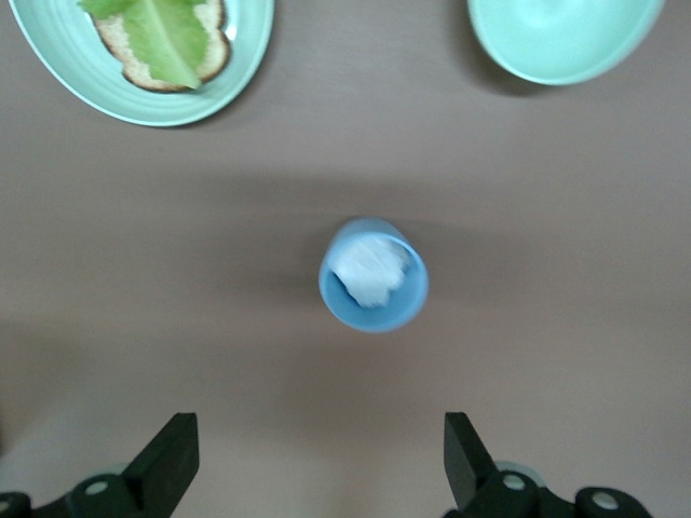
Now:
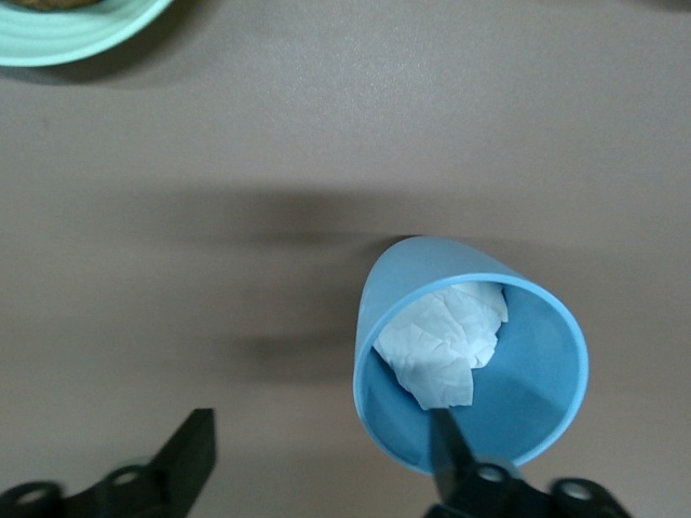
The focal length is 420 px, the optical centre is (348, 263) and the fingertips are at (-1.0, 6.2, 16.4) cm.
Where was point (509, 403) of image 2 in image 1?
[404, 304]
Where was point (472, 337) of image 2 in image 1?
[389, 271]
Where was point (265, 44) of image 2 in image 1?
[282, 109]
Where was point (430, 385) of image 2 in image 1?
[365, 295]
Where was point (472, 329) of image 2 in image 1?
[389, 267]
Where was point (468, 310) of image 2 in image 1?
[386, 256]
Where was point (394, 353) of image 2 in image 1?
[346, 277]
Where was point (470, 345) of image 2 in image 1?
[388, 276]
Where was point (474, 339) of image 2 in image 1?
[390, 273]
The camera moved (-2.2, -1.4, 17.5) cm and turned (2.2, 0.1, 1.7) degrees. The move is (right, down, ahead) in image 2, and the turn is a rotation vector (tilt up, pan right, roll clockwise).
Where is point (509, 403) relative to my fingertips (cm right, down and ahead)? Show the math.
Match in image 1: (404, 304)
Lens distortion: small
Without the rotation = (404, 304) rotated by (-2.2, -0.1, -1.7) degrees = (405, 319)
Shift in x = 405 - 509 = -104 px
Pixels from centre = 405 - 348 = 57 px
Depth = (focal length × move right - pixels from centre × move ahead) / shift = (420 × (-2.2) - 57 × 17.5) / (-104) = (-924 - 997.5) / (-104) = -1921.5 / (-104) = 18.5 cm
Right of the camera = (x - centre x) × depth / focal length = (509 - 348) × 18.5 / 420 = 7.1 cm
Down from the camera = (y - centre y) × depth / focal length = (403 - 263) × 18.5 / 420 = 6.2 cm
Offset = (right, down, depth) - fingertips = (7.1, 6.2, 18.5) - (-1.0, 6.2, 16.4) = (8.1, 0.0, 2.1) cm
Is that point where the fingertips would close? no
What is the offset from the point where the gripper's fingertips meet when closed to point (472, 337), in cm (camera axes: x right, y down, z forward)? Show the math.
Match in image 1: (389, 271)
Lens distortion: small
Without the rotation = (389, 271) rotated by (-2.2, -0.1, -1.7) degrees = (389, 286)
Shift in x = 389 - 472 = -83 px
Pixels from centre = 389 - 348 = 41 px
Depth = (focal length × move right - pixels from centre × move ahead) / shift = (420 × (-2.2) - 41 × 17.5) / (-83) = (-924 - 717.5) / (-83) = -1641.5 / (-83) = 19.8 cm
Right of the camera = (x - centre x) × depth / focal length = (472 - 348) × 19.8 / 420 = 5.8 cm
Down from the camera = (y - centre y) × depth / focal length = (337 - 263) × 19.8 / 420 = 3.5 cm
Offset = (right, down, depth) - fingertips = (5.8, 3.5, 19.8) - (-1.0, 6.2, 16.4) = (6.8, -2.7, 3.4) cm
Is that point where the fingertips would close? no
